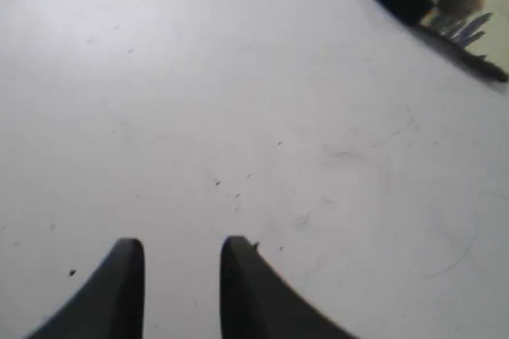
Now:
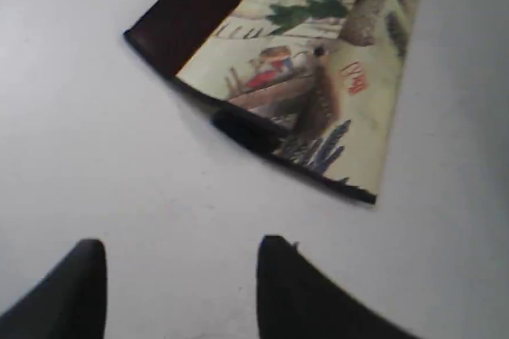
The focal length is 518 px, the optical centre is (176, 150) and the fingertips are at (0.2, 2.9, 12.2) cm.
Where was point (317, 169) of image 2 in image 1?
[459, 43]
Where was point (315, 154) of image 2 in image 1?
[459, 31]
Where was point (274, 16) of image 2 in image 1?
out of view
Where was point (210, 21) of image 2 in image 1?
out of view
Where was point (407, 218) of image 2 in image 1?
out of view
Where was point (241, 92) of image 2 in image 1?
out of view
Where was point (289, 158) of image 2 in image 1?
[436, 31]
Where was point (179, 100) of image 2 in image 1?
out of view
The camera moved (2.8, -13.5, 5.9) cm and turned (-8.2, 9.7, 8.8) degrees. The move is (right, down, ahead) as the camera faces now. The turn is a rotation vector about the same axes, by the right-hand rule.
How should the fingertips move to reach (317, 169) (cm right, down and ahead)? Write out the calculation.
In image 1: (459, 43)
Lens distortion: small
Without the rotation = (459, 43) rotated by (8.2, -9.7, -8.8) degrees = (340, -61)
Disparity in y = -61 - 169 = -230 px
Pixels from centre = -61 - 150 = -211 px
Depth = (focal length × move down - pixels from centre × move ahead) / disparity = (518 × (-13.5) - (-211) × 5.9) / (-230) = (-6993 - (-1244.9)) / (-230) = -5748.1 / (-230) = 25.0 cm
Right of the camera = (x - centre x) × depth / focal length = (317 - 176) × 25.0 / 518 = 6.8 cm
Down from the camera = (y - centre y) × depth / focal length = (169 - 150) × 25.0 / 518 = 0.9 cm
From the fingertips = (right, down, depth) - fingertips = (6.8, 0.9, 25.0) - (0.2, 2.9, 12.2) = (6.6, -2.0, 12.8) cm
Between the fingers? no
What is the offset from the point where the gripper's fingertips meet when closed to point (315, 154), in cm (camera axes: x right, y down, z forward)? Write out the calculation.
In image 1: (459, 31)
Lens distortion: small
Without the rotation = (459, 31) rotated by (8.2, -9.7, -8.8) degrees = (339, -74)
Disparity in y = -74 - 154 = -228 px
Pixels from centre = -74 - 150 = -224 px
Depth = (focal length × move down - pixels from centre × move ahead) / disparity = (518 × (-13.5) - (-224) × 5.9) / (-228) = (-6993 - (-1321.6)) / (-228) = -5671.4 / (-228) = 24.9 cm
Right of the camera = (x - centre x) × depth / focal length = (315 - 176) × 24.9 / 518 = 6.7 cm
Down from the camera = (y - centre y) × depth / focal length = (154 - 150) × 24.9 / 518 = 0.2 cm
From the fingertips = (right, down, depth) - fingertips = (6.7, 0.2, 24.9) - (0.2, 2.9, 12.2) = (6.5, -2.7, 12.7) cm
Between the fingers? no
